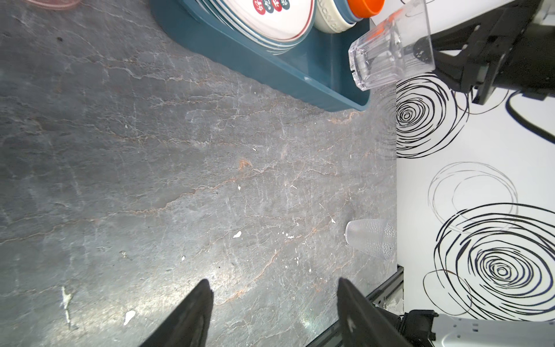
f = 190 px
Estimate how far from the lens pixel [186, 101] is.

Roughly 20.2 cm.

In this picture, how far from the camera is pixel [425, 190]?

That's 65.7 cm.

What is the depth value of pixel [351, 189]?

Roughly 44.6 cm.

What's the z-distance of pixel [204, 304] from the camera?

Its depth is about 8.3 cm.

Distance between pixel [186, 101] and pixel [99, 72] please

Best guess: 6.7 cm.

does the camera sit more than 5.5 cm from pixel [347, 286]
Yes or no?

Yes.

